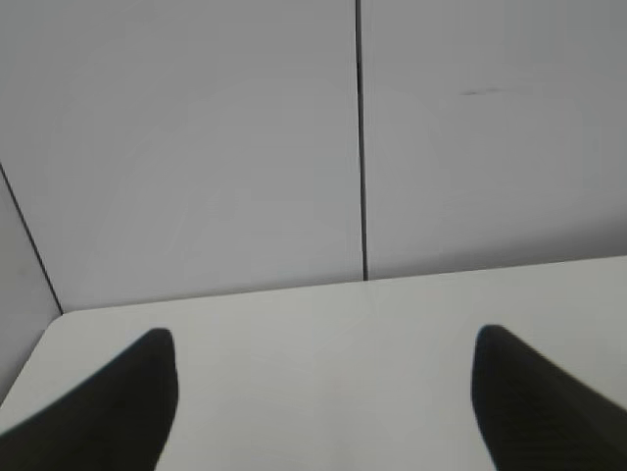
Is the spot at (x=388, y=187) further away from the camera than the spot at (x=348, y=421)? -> Yes
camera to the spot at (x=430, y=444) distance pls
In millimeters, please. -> Approximately 370 mm.
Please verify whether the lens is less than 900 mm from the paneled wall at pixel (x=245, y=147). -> Yes
